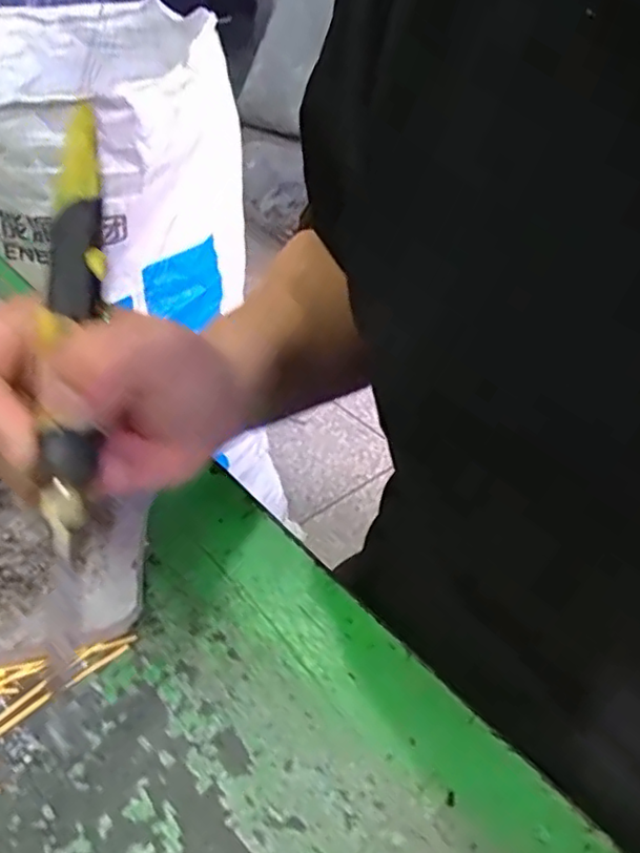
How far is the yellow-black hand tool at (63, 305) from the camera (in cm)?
21.6
